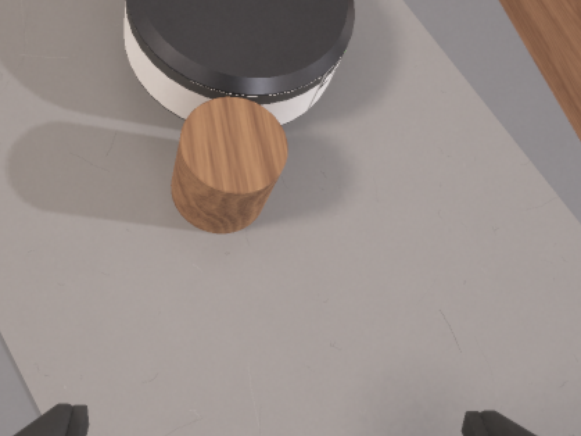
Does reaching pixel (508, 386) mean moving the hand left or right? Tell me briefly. From what I can see, right.
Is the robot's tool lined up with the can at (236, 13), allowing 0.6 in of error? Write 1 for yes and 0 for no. 0
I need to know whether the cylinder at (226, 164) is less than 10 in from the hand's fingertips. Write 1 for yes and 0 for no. 1
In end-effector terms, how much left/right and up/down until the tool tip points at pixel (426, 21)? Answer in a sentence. That's 3.1 in right and 0.8 in up.
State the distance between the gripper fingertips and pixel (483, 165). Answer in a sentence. Pixel (483, 165) is 7.5 in away.
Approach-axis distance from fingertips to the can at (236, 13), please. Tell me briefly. 6.3 in forward.
